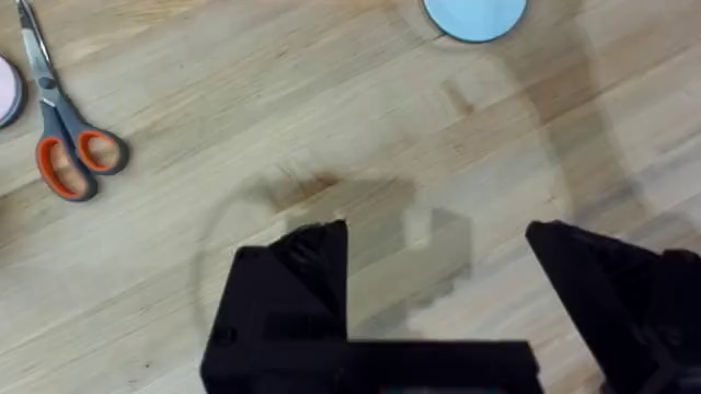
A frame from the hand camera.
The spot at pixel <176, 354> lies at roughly 396 millimeters from the camera.
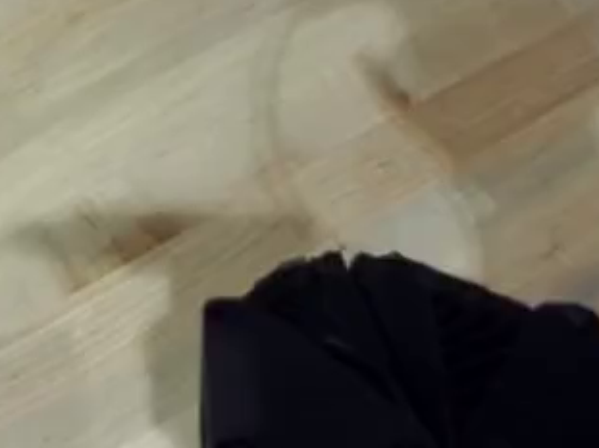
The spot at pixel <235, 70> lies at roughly 430 millimeters from the camera.
